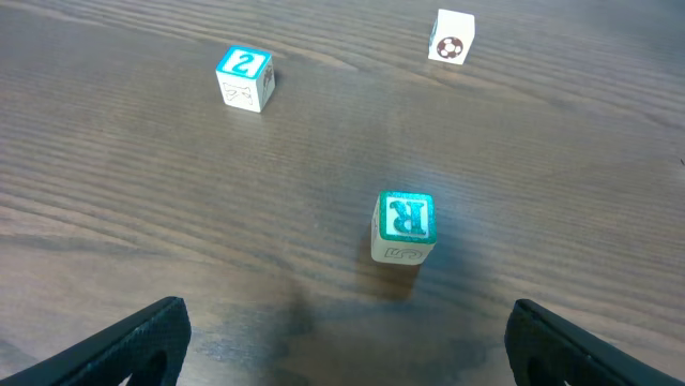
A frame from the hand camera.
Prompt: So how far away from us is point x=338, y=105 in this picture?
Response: roughly 0.265 metres

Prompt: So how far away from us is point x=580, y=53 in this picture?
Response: roughly 0.323 metres

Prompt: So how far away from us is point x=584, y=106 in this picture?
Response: roughly 0.284 metres

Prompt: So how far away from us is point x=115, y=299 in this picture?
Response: roughly 0.182 metres

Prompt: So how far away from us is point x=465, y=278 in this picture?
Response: roughly 0.201 metres

